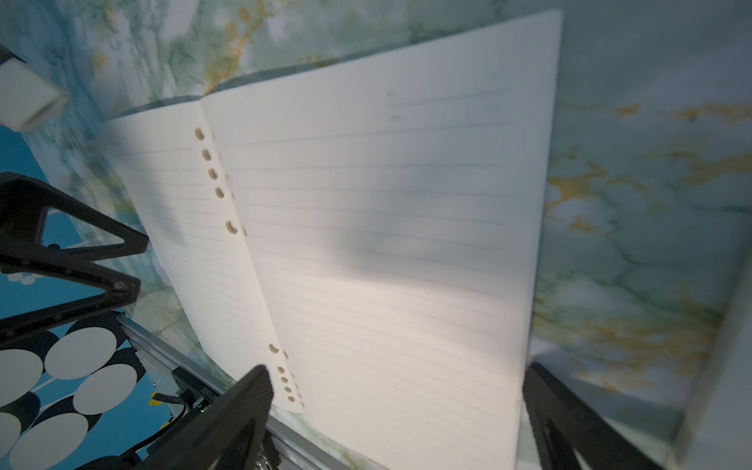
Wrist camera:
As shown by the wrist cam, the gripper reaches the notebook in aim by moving up.
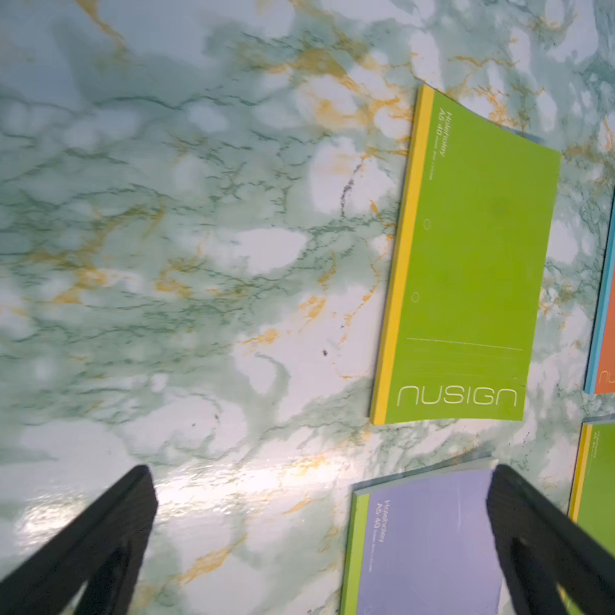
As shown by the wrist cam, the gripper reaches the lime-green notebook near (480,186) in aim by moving up.
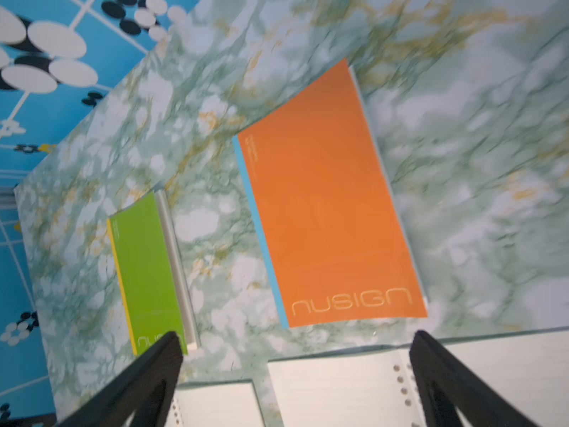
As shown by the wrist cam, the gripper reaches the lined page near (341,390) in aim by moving down.
